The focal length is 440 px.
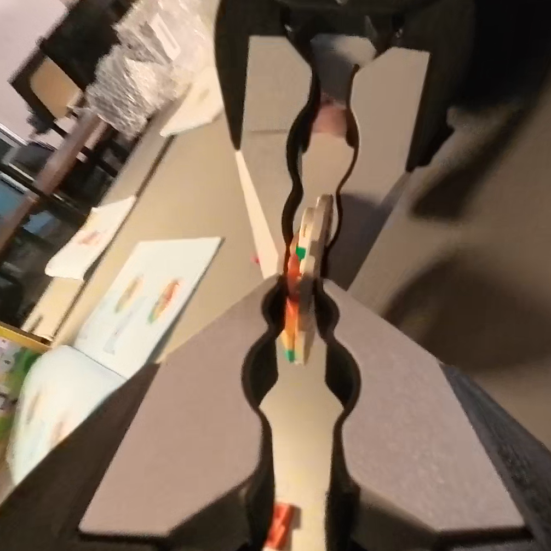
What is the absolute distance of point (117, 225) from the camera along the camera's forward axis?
580mm

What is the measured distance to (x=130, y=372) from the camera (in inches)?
12.77

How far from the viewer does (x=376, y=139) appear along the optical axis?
164 mm

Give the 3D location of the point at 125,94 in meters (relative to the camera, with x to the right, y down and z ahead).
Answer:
(-0.228, -0.270, 0.741)

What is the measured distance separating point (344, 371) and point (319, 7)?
133 millimetres

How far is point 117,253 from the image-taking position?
0.524 m

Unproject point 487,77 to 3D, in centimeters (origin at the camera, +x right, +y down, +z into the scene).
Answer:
(11.0, -9.9, 23.2)

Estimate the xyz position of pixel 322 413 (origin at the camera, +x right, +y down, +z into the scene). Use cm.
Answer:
(2.1, 6.0, 18.1)

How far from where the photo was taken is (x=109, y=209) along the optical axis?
0.663 meters

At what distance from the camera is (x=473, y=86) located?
0.779ft

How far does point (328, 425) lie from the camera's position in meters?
0.175

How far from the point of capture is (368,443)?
0.241ft

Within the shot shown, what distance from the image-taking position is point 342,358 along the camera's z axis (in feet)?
0.325
